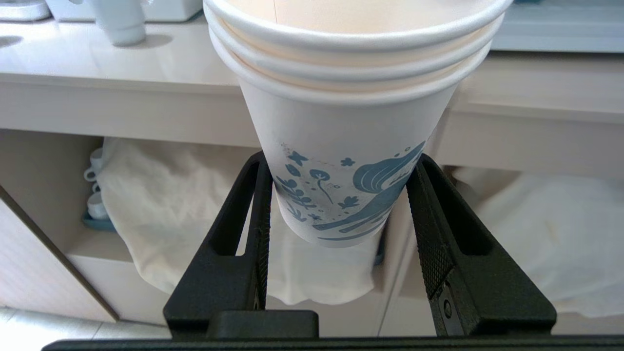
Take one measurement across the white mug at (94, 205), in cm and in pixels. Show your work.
Physical size: about 6.8 cm
Edges: (91, 195), (100, 219)
Size in pixels = sqrt((100 - 91)^2 + (219 - 195)^2) = 26 px
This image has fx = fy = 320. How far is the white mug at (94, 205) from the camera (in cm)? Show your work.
Distance from the camera = focal length * physical size / size in pixels = 320 * 6.8 / 26 = 83.7 cm
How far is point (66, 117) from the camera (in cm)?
50.0
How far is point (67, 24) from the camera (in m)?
0.636
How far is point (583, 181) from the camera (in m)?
0.563
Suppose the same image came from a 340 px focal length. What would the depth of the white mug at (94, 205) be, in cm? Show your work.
Distance from the camera = focal length * physical size / size in pixels = 340 * 6.8 / 26 = 88.9 cm
